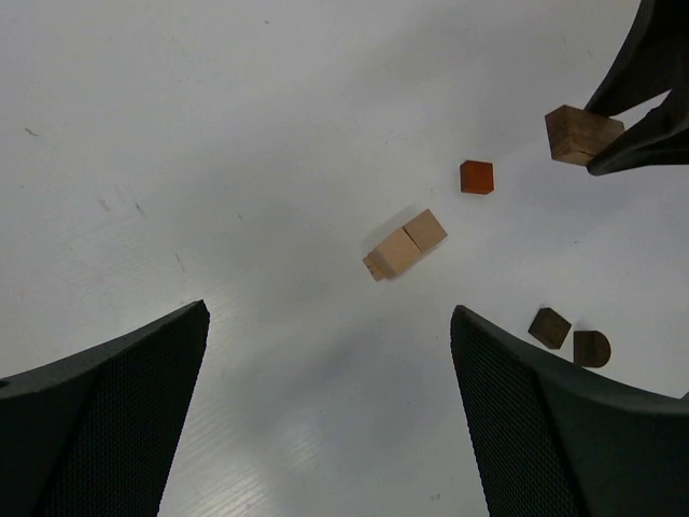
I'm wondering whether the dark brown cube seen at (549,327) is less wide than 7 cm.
yes
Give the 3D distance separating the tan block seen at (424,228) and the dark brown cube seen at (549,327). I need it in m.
0.16 m
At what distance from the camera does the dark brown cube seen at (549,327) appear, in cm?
40 cm
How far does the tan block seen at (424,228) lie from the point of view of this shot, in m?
0.37 m
